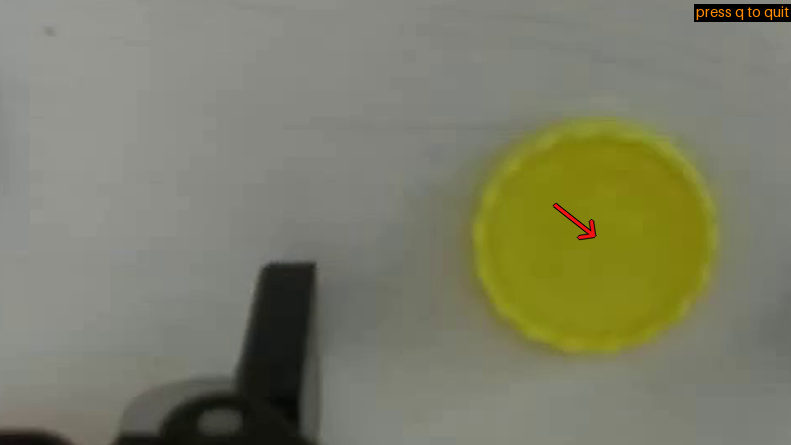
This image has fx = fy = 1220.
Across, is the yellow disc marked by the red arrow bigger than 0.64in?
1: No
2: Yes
2
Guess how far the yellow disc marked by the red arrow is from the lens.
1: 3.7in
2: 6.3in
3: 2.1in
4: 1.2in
2
